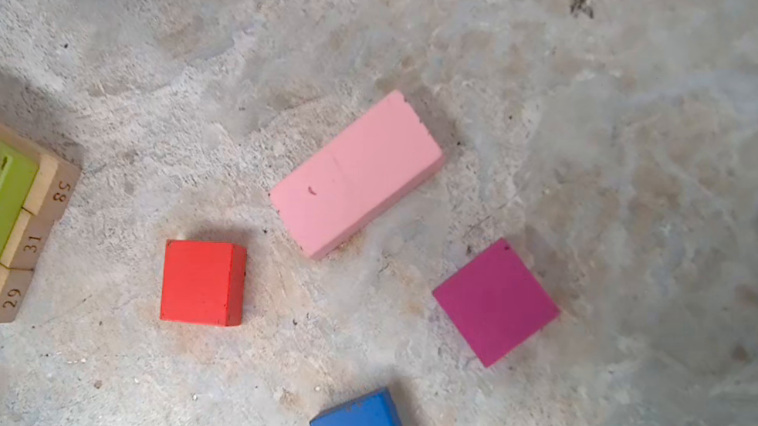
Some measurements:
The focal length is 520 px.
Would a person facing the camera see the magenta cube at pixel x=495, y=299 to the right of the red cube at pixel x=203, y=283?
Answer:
no
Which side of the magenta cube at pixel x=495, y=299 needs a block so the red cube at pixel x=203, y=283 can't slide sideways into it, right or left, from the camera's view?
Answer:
left
